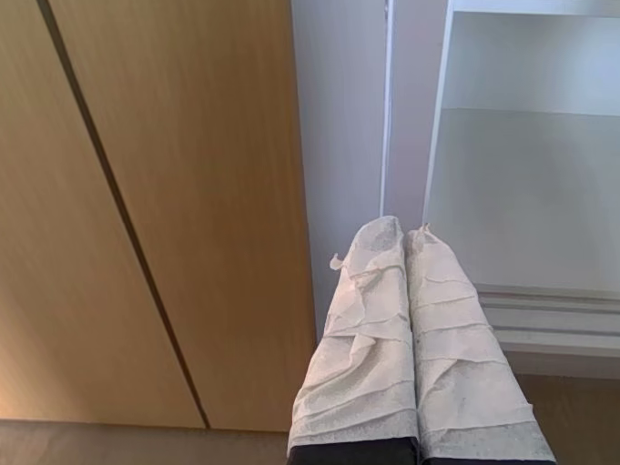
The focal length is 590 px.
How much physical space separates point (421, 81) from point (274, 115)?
0.185m

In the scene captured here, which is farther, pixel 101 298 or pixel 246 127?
pixel 101 298

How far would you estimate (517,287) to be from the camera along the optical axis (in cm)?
91.6

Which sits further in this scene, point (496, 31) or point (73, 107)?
point (496, 31)

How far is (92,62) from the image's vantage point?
428 mm

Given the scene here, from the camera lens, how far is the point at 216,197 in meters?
0.512

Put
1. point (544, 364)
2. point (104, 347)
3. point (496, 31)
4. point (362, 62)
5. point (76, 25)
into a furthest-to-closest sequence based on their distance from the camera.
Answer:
1. point (496, 31)
2. point (544, 364)
3. point (104, 347)
4. point (362, 62)
5. point (76, 25)

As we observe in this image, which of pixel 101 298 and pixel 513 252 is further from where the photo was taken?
pixel 513 252

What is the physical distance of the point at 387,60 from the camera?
55.4cm

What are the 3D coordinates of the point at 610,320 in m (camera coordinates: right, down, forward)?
(0.453, 0.133, 0.865)

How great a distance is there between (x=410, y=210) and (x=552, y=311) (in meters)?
0.354

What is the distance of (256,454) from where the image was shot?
2.729 ft

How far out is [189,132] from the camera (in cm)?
46.5

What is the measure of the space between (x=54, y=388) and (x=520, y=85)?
39.43 inches

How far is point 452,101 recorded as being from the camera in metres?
1.239

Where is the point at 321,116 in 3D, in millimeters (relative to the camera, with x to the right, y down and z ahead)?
(13, -112, 589)

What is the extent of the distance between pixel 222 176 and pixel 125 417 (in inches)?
19.04

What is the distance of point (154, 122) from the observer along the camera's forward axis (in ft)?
1.509

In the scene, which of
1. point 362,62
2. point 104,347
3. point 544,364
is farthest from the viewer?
point 544,364

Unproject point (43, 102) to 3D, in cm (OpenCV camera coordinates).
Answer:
(-19.6, -9.5, 45.5)

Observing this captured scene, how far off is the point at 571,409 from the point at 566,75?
26.48 inches

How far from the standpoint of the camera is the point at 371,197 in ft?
2.156

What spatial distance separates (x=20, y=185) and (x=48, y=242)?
0.231 feet
